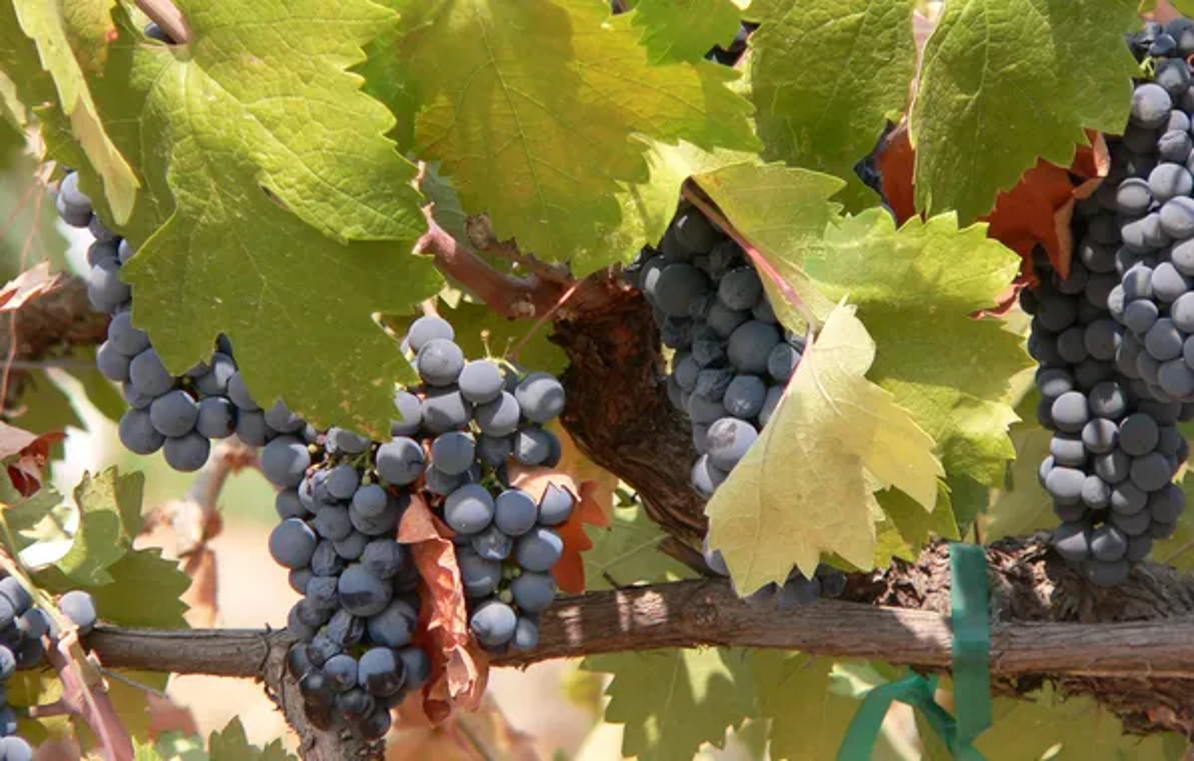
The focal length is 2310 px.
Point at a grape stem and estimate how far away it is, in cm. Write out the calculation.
Position in the image: (750, 251)
Edges: (684, 185), (818, 323)
Apparent span = sqrt((818 - 684)^2 + (323 - 185)^2) = 192 px
Actual span ≈ 6.7 cm
Depth = focal length * actual span / apparent span = 2310 * 6.7 / 192 = 80.6 cm
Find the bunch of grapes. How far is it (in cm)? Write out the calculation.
Position in the image: (369, 517)
Edges: (309, 713), (505, 369)
Apparent span = sqrt((505 - 309)^2 + (713 - 369)^2) = 396 px
Actual span ≈ 14.1 cm
Depth = focal length * actual span / apparent span = 2310 * 14.1 / 396 = 82.2 cm
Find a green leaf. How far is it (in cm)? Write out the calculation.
Position in the image: (934, 333)
Edges: (878, 209), (1002, 477)
Apparent span = sqrt((1002 - 878)^2 + (477 - 209)^2) = 295 px
Actual span ≈ 10.3 cm
Depth = focal length * actual span / apparent span = 2310 * 10.3 / 295 = 80.7 cm
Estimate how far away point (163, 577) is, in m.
0.950
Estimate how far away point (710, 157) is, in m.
0.797
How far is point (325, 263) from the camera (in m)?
0.762
